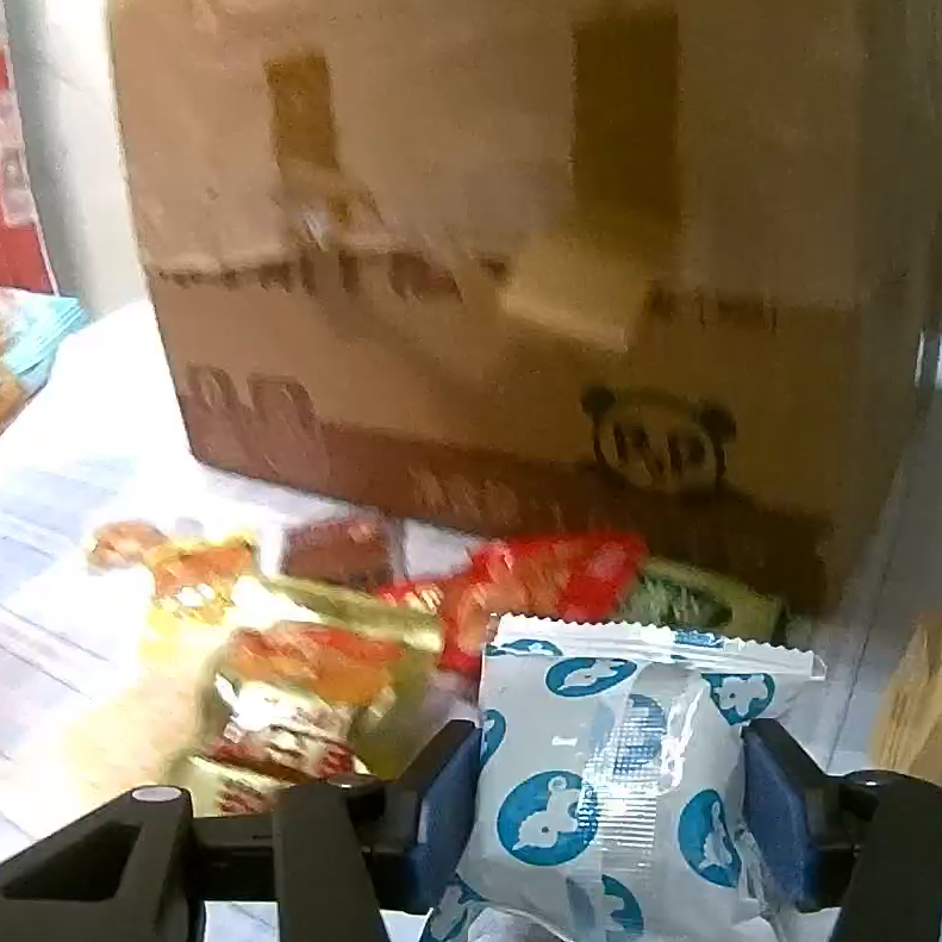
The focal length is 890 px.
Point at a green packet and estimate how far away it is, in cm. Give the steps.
Pixel: (669, 592)
Edges: (632, 589), (785, 611)
Span in the image = sqrt((785 - 632)^2 + (611 - 589)^2) = 155 px
Real span: about 4.3 cm
Depth = focal length * real span / span in the image = 890 * 4.3 / 155 = 24.7 cm
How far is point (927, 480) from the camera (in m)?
0.318
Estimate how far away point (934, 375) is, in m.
0.375
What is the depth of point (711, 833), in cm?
11.3
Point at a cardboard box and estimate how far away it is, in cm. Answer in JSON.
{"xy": [649, 39], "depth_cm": 18.9}
